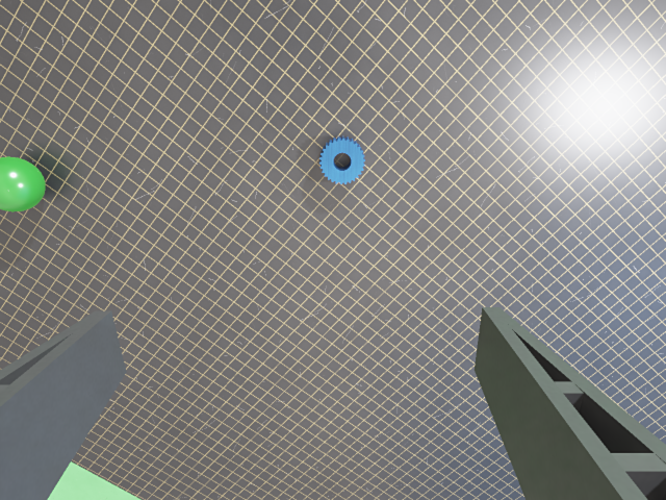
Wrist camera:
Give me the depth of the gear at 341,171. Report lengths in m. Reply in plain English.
0.343 m or so.
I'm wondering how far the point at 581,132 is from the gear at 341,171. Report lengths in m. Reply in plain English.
They're about 0.197 m apart.
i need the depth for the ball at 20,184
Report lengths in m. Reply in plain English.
Roughly 0.327 m from the viewpoint.
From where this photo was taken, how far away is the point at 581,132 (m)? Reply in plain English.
The point at 581,132 sits about 0.350 m away.
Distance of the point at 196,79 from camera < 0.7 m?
Yes
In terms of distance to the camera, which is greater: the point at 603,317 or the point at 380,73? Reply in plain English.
the point at 603,317
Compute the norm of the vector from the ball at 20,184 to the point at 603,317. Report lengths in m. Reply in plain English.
roughly 0.515 m
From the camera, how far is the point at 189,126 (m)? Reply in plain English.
0.347 m.
